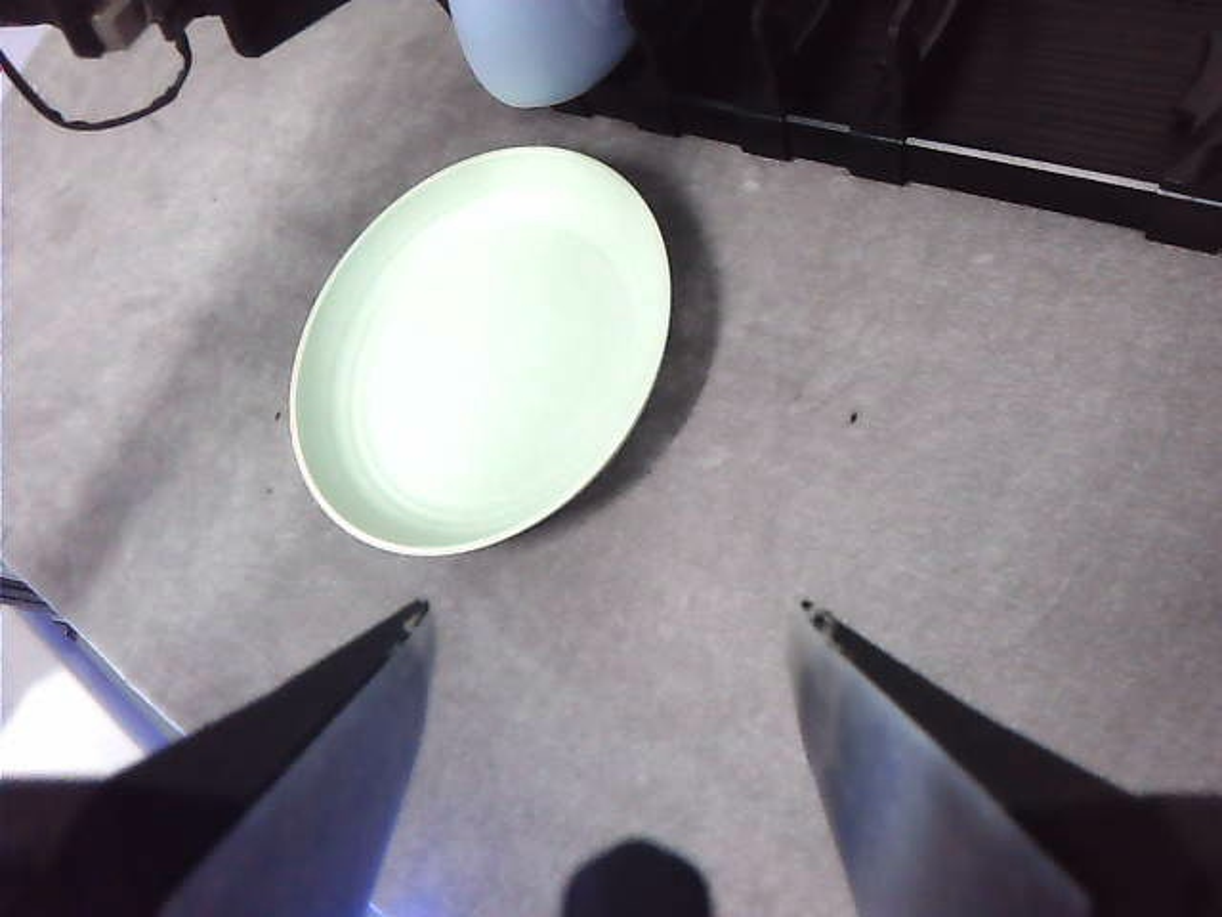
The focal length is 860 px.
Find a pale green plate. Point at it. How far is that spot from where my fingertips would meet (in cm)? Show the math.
Where the fingertips would meet: pixel (633, 662), depth ≈ 12.3 cm
Pale green plate: pixel (485, 333), depth ≈ 41.5 cm
Forward = object depth - fingertip depth = 41.5 - 12.3 = 29.2 cm
Right of the fingertips ≈ -6.9 cm
Down from the fingertips ≈ -8.9 cm
Distance = sqrt(forward^2 + right^2 + down^2) = sqrt(29.2^2 + (-6.9)^2 + (-8.9)^2) = 31.3 cm
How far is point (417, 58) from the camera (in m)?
0.510
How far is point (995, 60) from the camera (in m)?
0.341
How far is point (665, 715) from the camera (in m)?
0.321
